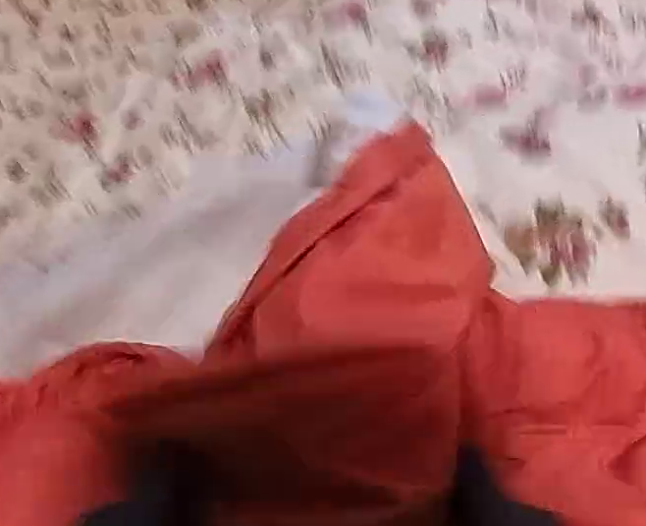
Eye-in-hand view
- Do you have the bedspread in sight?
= Yes.
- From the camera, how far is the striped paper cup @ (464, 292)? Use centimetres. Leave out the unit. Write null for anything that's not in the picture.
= null
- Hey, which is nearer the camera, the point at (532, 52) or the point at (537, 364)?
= point at (537, 364)
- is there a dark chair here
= No.
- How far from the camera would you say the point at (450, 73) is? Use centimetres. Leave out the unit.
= 29.0
